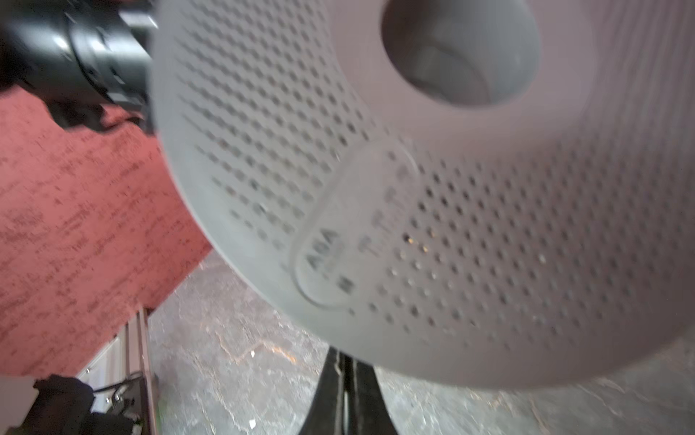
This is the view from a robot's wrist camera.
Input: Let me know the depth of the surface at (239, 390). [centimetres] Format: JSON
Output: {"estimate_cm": 32.8}
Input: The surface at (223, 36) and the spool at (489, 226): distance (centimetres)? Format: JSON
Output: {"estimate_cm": 9.3}
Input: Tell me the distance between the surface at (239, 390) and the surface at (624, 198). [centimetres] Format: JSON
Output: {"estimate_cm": 40.9}
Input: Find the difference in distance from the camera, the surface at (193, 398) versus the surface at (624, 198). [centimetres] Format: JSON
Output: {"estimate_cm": 28.8}
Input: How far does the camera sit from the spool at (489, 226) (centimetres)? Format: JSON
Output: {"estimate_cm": 6.5}
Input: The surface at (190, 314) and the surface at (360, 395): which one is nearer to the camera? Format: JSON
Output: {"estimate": "surface at (360, 395)"}
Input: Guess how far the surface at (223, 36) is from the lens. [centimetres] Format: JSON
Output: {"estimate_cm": 7.5}
